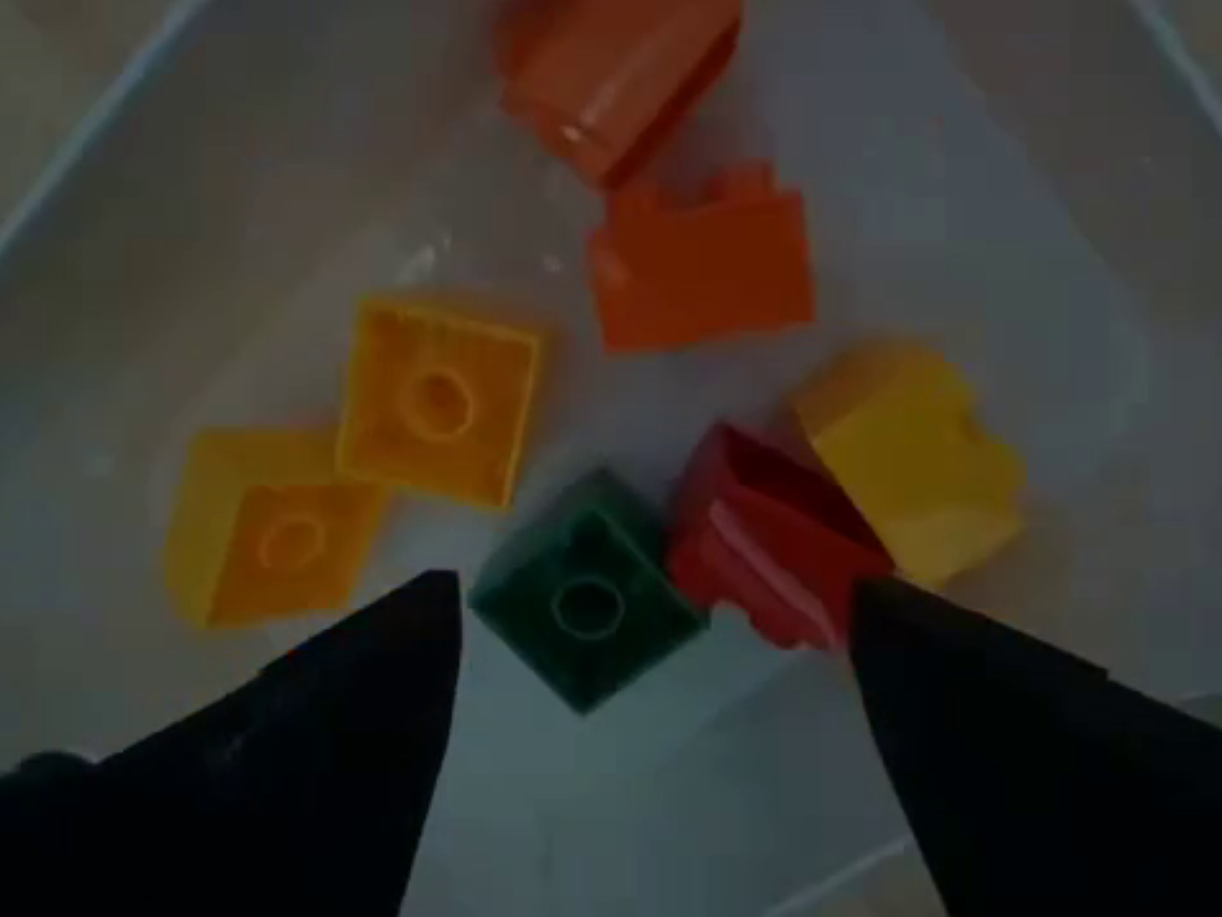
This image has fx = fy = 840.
If the white plastic bin at (299, 170) were slid sideways to the nearer side edge of the photo, which edge would it reach, right or left? -> Left.
If a scanner read this picture from top to bottom, which of the red block at (776, 545) or the orange block at (704, 276) would get scanned last? -> The red block.
With image rows numbered from the top starting at zero, is the row number of the orange block at (704, 276) larger than that of the red block at (776, 545)? -> No.
If I push the white plastic bin at (299, 170) from its right side, will it move away from the centre or toward the centre of the photo? -> Away from the centre.
